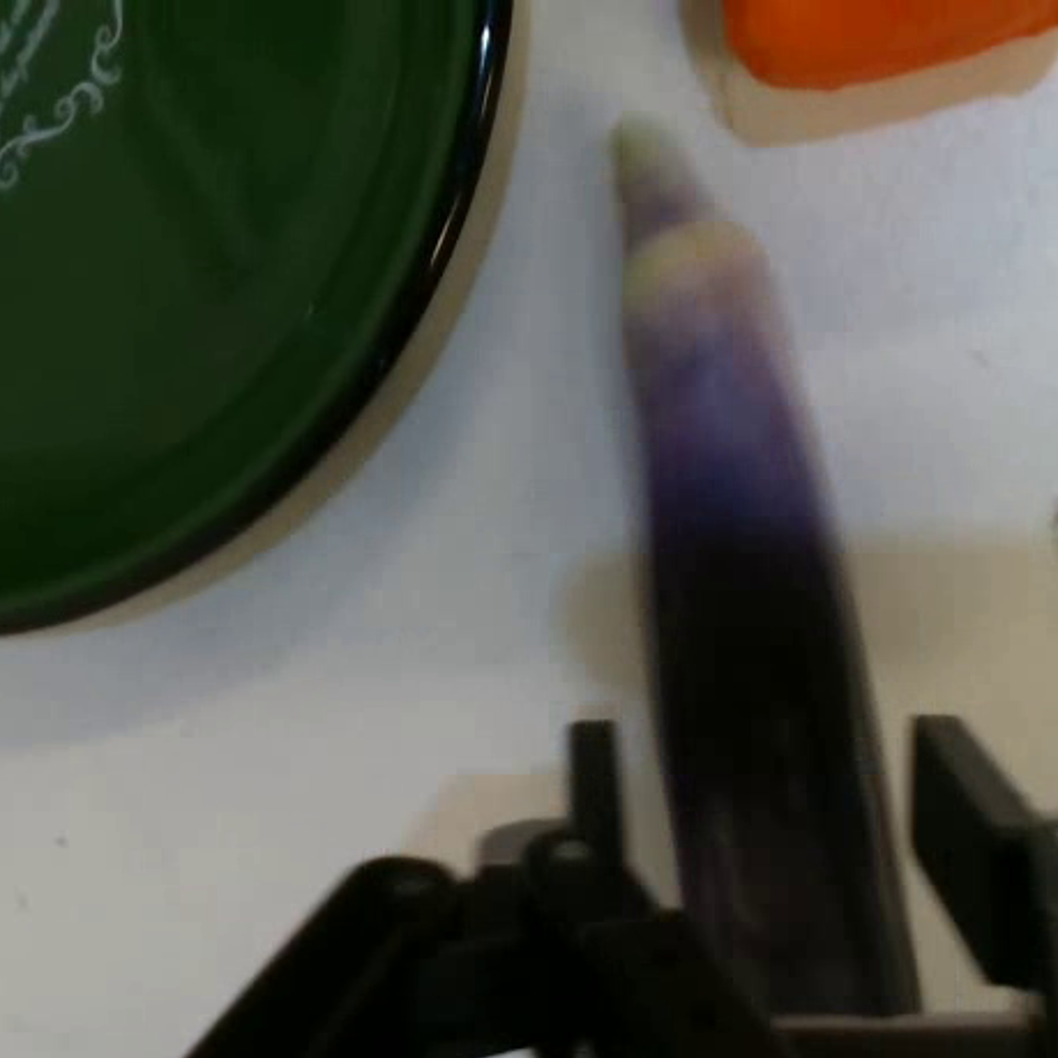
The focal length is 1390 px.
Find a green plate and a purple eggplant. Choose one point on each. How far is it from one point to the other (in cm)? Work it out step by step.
Green plate: pixel (109, 252), depth ~ 25.8 cm
Purple eggplant: pixel (771, 750), depth ~ 22.2 cm
Offset across the image ~ 14.4 cm
Depth offset = 25.8 - 22.2 = 3.6 cm
Total distance = sqrt(offset across the image**2 + depth offset**2) = sqrt(14.4**2 + 3.6**2) = 14.8 cm
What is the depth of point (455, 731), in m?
0.257
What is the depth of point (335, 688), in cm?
26.3
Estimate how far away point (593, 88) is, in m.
0.236
